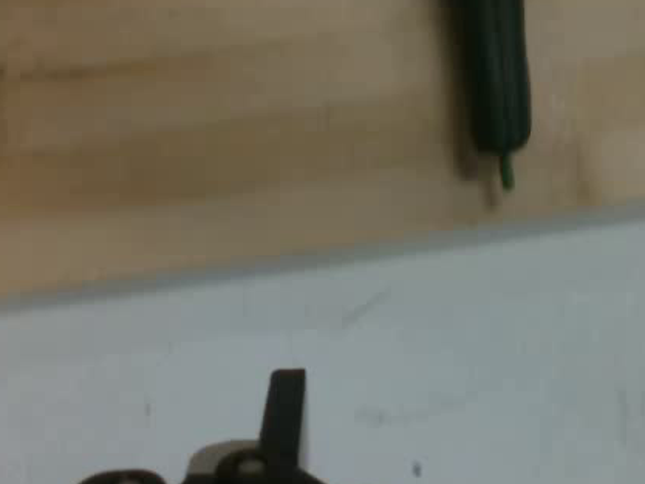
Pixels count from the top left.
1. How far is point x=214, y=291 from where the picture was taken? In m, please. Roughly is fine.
Approx. 0.31 meters.
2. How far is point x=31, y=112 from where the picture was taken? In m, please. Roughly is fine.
Approx. 0.31 meters.
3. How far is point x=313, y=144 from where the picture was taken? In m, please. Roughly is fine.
Approx. 0.30 meters.
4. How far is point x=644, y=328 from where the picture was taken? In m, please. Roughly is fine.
Approx. 0.29 meters.
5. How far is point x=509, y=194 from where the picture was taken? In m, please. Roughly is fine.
Approx. 0.30 meters.
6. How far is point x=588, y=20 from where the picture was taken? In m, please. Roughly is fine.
Approx. 0.30 meters.
